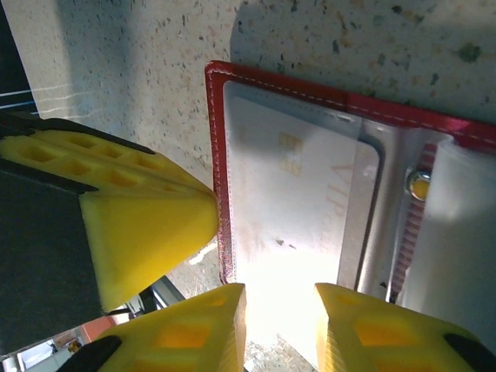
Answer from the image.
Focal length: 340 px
Operator: What side-to-side motion aligns the claw with the metal snap at pixel column 418, row 186? No need to be exact.
Robot: For the metal snap at pixel column 418, row 186: 1in to the right.
Operator: Which way, up or down in the wrist camera picture, should the jaws move so they point straight at the metal snap at pixel column 418, row 186?
Robot: Nudge it up.
